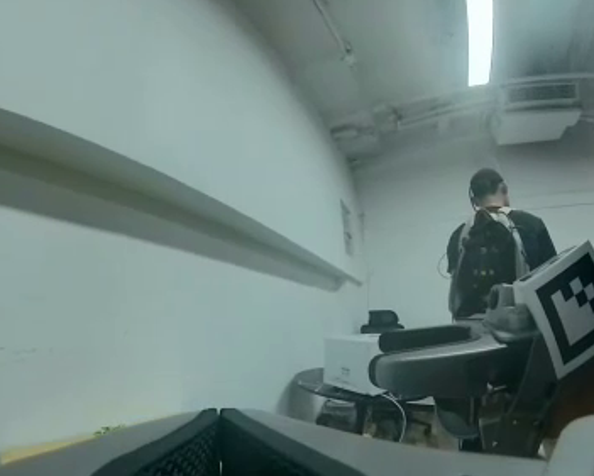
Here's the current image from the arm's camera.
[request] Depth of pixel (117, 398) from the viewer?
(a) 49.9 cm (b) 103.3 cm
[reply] a
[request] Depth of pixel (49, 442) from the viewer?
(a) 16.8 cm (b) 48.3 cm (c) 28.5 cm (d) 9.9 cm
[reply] c
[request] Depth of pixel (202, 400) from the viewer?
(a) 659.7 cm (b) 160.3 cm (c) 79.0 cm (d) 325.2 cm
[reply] c
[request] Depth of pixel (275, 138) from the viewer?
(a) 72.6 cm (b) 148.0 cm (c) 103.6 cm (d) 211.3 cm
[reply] b
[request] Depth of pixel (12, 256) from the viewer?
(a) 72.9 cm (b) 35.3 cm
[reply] b
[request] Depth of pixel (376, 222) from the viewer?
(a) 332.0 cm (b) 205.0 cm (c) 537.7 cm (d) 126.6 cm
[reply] a
